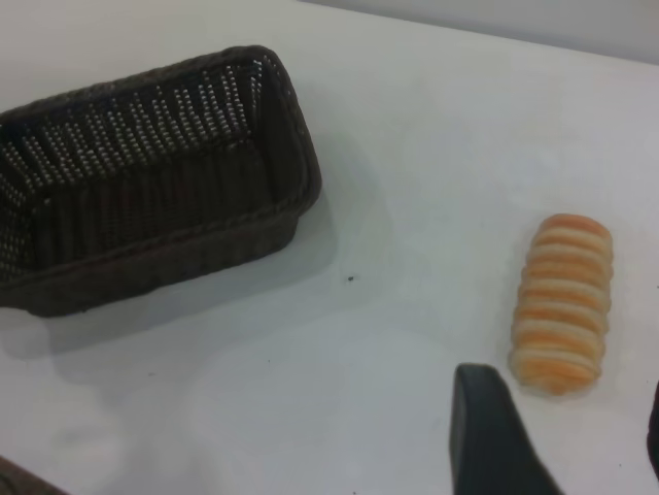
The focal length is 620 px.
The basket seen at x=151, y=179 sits 23.5 in from the camera.
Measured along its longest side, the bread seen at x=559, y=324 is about 5.4 in.
